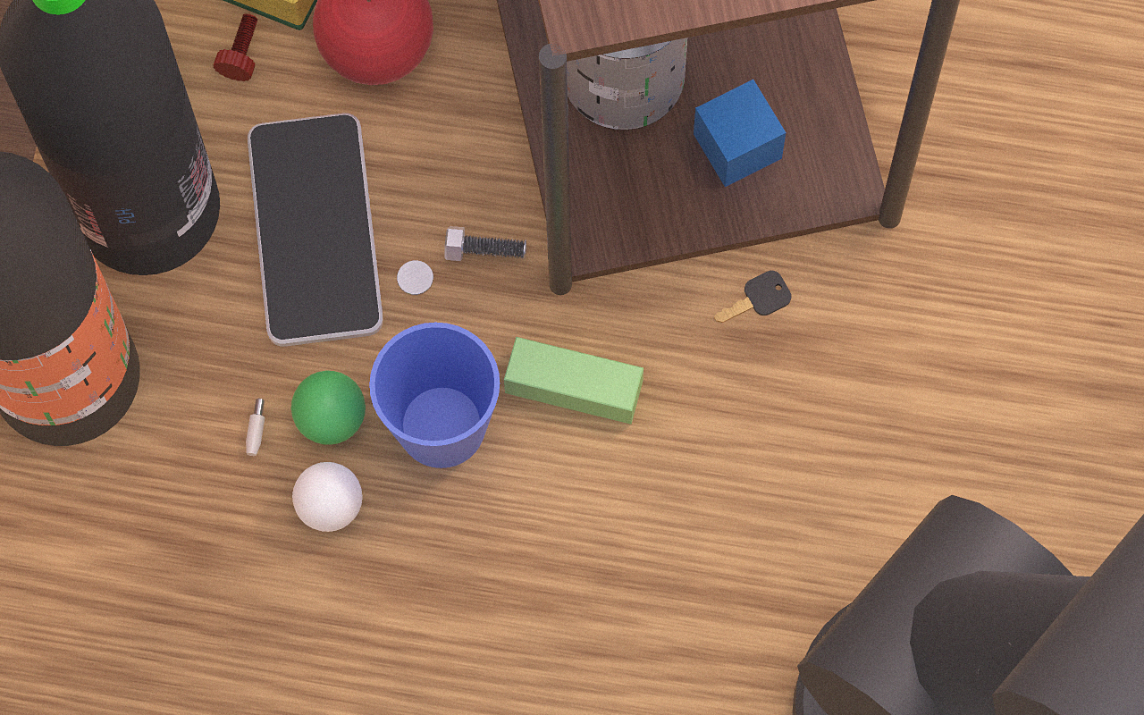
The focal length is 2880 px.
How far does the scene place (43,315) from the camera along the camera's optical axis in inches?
58.62

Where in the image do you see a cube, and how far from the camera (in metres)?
(739,132), 1.685 metres

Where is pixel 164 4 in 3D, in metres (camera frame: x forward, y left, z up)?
(1.768, 0.250, 0.217)

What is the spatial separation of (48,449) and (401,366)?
0.711 feet

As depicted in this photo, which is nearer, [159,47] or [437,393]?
[159,47]

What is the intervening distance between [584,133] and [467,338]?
7.09 inches

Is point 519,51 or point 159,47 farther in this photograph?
point 519,51

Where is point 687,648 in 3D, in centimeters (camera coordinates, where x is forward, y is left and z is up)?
(163.5, -6.6, -16.5)

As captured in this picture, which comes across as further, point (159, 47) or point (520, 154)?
point (520, 154)

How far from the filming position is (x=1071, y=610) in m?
1.24

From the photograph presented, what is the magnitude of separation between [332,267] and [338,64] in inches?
4.77

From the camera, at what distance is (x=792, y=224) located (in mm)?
1707

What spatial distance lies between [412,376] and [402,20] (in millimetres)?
214

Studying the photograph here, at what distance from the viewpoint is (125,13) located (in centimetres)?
147.7

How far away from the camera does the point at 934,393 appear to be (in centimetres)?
168.3

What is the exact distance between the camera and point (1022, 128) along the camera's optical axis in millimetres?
1737

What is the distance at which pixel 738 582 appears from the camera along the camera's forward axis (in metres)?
1.65

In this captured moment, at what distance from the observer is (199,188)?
5.434 feet

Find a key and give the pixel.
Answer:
(760, 297)
